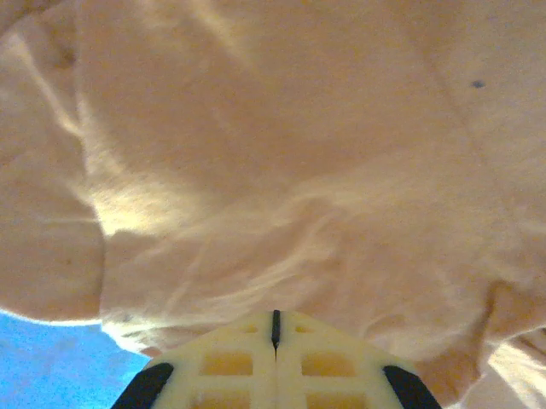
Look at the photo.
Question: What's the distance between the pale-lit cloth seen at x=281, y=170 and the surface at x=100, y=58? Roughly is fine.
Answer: 0.07 m

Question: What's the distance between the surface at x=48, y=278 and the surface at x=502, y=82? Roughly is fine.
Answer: 0.18 m

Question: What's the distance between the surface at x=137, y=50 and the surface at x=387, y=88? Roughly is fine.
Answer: 0.08 m

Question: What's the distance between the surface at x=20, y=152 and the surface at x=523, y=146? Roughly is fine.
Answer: 0.18 m

